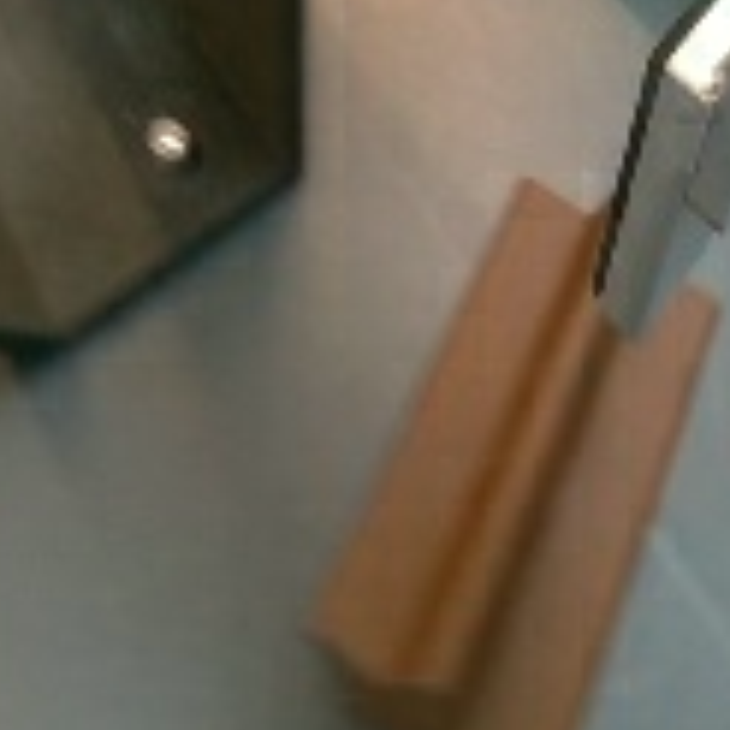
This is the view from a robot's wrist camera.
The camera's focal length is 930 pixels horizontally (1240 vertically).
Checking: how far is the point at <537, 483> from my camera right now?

18.6 cm

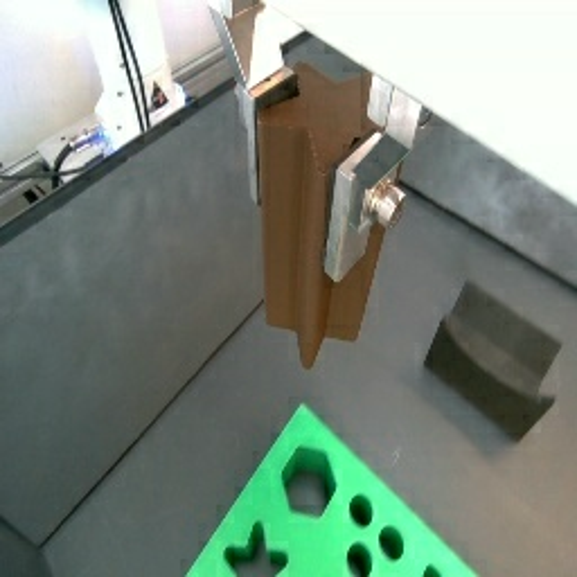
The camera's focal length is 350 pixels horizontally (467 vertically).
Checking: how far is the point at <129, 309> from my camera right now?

41.0 cm

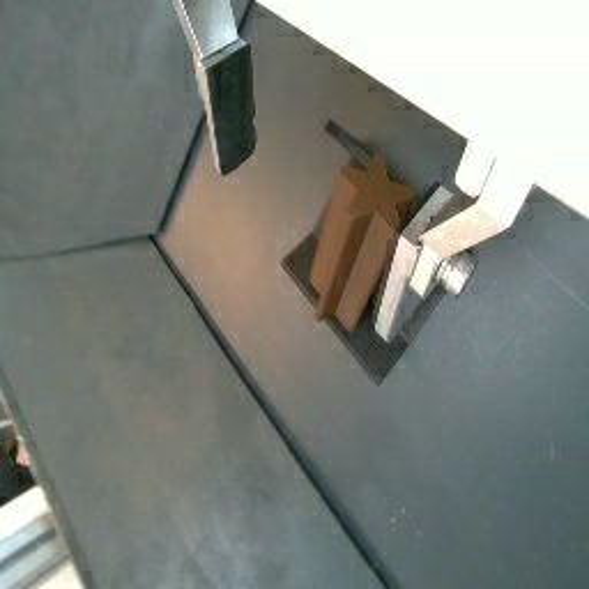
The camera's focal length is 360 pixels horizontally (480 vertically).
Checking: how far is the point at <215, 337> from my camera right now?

43.0 cm

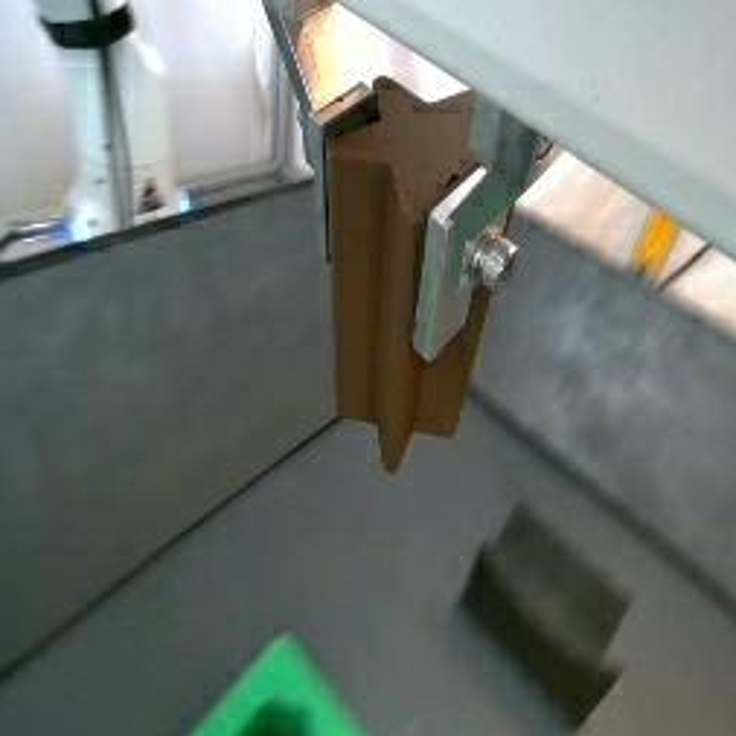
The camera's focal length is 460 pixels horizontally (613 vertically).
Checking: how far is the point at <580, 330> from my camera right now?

59.6 cm

